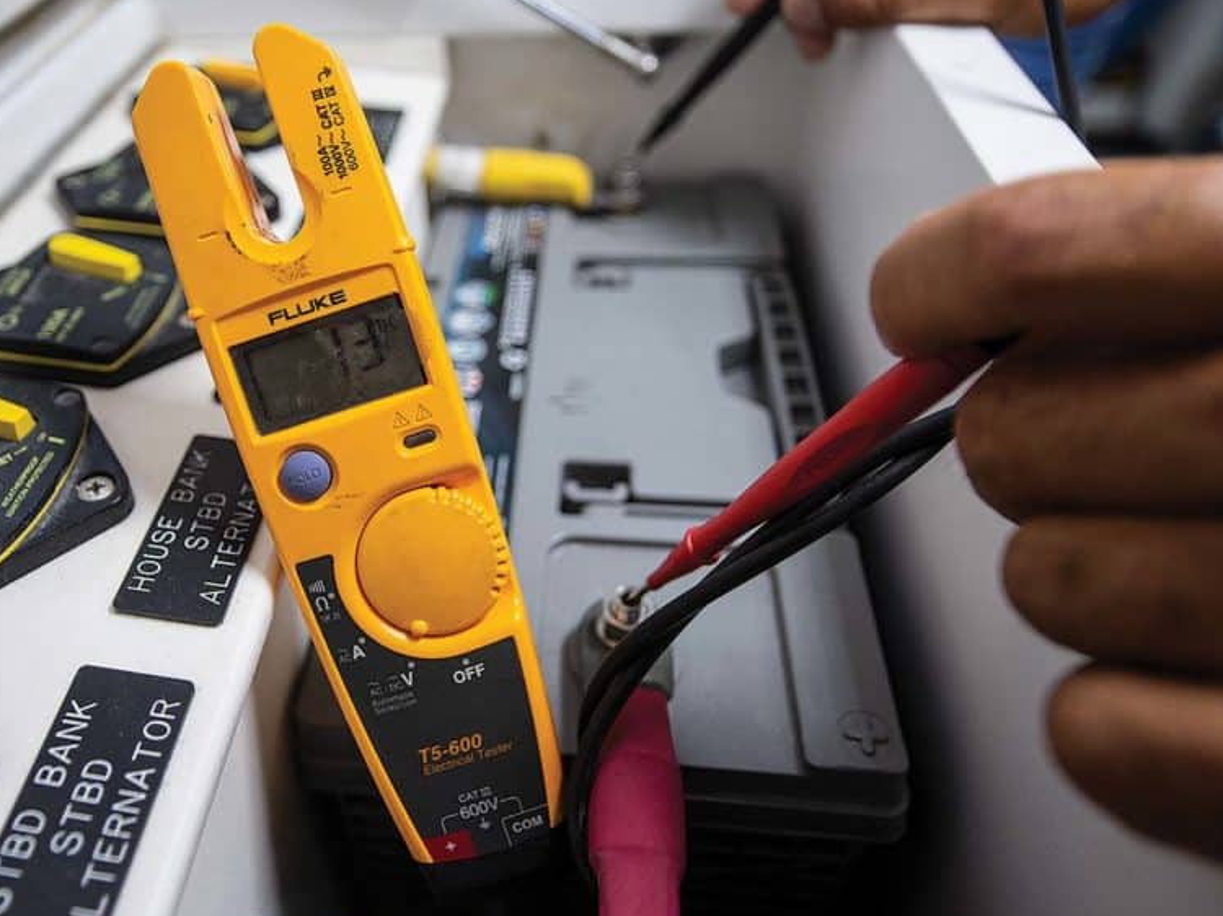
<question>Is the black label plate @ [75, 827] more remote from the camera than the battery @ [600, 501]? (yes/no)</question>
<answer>no</answer>
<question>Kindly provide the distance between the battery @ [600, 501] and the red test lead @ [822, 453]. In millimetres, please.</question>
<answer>about 122 millimetres</answer>
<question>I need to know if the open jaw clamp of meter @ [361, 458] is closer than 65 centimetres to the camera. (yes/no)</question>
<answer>yes</answer>
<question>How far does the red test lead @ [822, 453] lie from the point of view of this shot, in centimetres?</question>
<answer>about 24.5 centimetres</answer>
